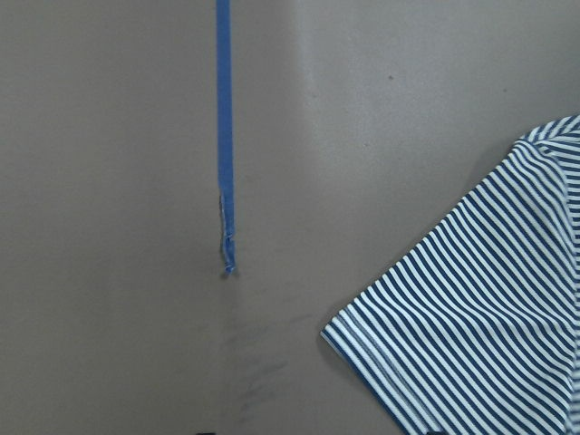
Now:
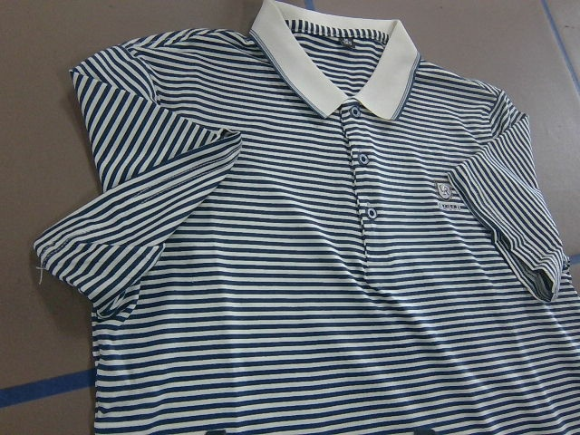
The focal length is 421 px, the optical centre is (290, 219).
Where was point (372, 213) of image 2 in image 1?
out of view
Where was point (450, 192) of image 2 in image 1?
out of view
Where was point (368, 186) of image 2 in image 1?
out of view
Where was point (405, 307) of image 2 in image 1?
out of view
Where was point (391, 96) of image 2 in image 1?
out of view
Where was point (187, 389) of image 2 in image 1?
out of view
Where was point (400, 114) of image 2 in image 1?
out of view
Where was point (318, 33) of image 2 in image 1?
out of view
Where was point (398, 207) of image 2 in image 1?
out of view
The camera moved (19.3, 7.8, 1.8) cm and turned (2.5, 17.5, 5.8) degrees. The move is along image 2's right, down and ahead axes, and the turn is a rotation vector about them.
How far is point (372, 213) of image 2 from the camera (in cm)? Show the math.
Match in image 1: out of view, so can't triangulate
Depth ≈ 36.8 cm
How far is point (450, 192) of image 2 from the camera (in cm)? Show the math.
Match in image 1: out of view, so can't triangulate
Depth ≈ 42.0 cm
